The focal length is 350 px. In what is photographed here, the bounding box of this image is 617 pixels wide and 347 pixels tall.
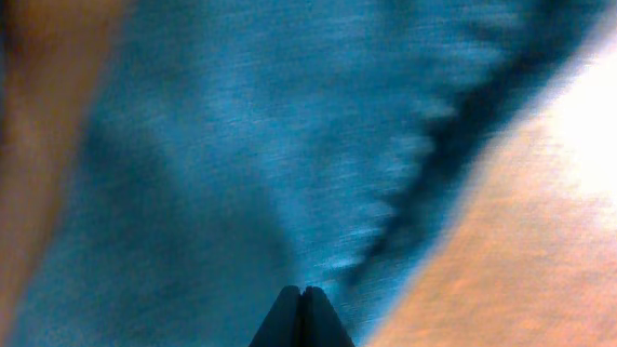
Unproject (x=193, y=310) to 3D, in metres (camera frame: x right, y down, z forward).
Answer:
(-0.053, 0.063, 0.159)

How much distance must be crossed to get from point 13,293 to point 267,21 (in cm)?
20.3

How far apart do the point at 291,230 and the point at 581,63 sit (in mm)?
119

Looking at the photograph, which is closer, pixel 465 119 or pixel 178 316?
pixel 465 119

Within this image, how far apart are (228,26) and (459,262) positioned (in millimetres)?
128

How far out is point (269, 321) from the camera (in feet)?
0.232

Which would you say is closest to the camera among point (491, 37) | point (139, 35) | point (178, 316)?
point (491, 37)

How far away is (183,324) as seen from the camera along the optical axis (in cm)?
16.1

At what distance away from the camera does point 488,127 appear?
0.127 m

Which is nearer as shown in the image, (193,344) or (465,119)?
(465,119)

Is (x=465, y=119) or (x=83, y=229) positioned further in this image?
(x=83, y=229)

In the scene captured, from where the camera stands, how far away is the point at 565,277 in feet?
0.438

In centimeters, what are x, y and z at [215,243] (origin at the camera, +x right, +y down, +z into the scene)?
(-4.1, 3.1, 15.2)

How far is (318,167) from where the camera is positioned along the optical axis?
0.466 feet

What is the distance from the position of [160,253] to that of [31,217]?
7.8 cm

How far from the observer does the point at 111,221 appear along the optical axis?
16.0cm

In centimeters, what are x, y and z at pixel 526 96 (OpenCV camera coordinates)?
(7.5, -2.6, 12.2)

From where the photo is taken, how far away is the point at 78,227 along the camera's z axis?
16.6 cm

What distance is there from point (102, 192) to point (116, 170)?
14 mm

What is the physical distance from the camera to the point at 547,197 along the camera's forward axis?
12.8 cm

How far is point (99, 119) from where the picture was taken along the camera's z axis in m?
0.152

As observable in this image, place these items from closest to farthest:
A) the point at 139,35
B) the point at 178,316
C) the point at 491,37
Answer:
the point at 491,37 → the point at 139,35 → the point at 178,316
